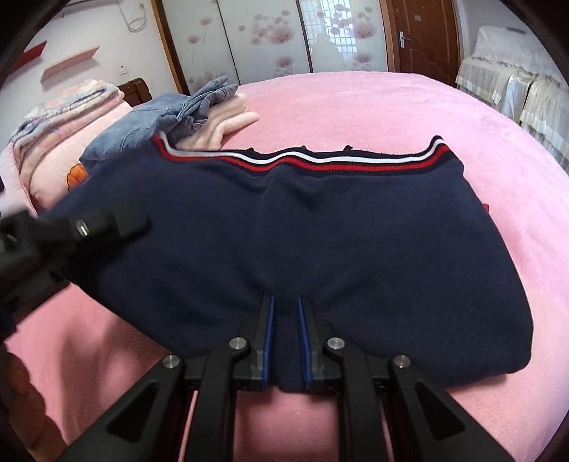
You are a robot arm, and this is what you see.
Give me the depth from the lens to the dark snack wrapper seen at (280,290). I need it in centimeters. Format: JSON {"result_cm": null}
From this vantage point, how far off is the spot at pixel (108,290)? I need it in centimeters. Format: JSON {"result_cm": 9.2}
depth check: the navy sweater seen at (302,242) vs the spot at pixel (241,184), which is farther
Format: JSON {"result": "spot at pixel (241,184)"}
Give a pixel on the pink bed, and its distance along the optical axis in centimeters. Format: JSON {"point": [409, 107], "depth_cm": 34.0}
